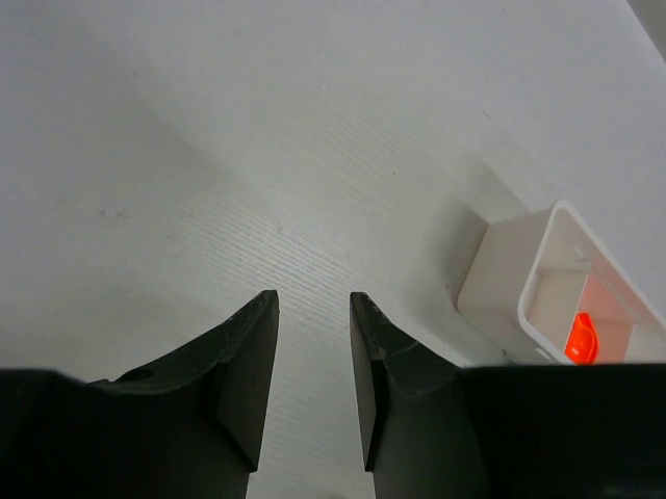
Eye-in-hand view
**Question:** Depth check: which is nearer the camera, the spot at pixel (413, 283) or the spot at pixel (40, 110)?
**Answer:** the spot at pixel (40, 110)

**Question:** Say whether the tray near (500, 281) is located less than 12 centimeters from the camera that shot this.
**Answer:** no

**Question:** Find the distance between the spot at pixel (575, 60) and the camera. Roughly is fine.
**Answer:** approx. 40 centimeters

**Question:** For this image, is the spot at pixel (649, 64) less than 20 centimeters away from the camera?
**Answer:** no

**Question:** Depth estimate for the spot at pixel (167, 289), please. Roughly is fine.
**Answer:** approx. 20 centimeters

